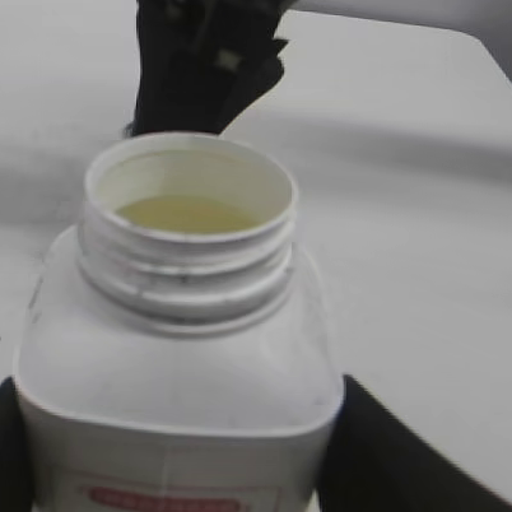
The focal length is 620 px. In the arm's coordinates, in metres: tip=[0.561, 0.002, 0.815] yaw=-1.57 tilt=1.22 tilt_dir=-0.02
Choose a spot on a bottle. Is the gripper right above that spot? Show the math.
Bottle: pixel (177, 377)
Going straight down, the gripper lands at: (178, 426)
Offset right in the image ~ -0.003 m
Offset up in the image ~ -0.009 m (measured in the arm's xy plane; from this camera angle, the point appears above the landing spot)
Image right, in the arm's axes = (cos(yaw), sin(yaw)) = (cos(-1.57), sin(-1.57)) = (0.001, -1.000)
Image up, in the arm's axes = (-sin(yaw), cos(yaw)) = (1.000, 0.001)
Move = offset right * image right + offset up * image up = -0.003 * (0.001, -1.000) + (-0.009) * (1.000, 0.001) = (-0.009, 0.003) m
New position = tip + move = (0.561, 0.002) + (-0.009, 0.003) = (0.552, 0.005) m
Distance to move = sqrt((-0.009)**2 + 0.003**2) = 0.009 m
Lined up (within 0.02 m)? 0.009 < 0.02, so yes
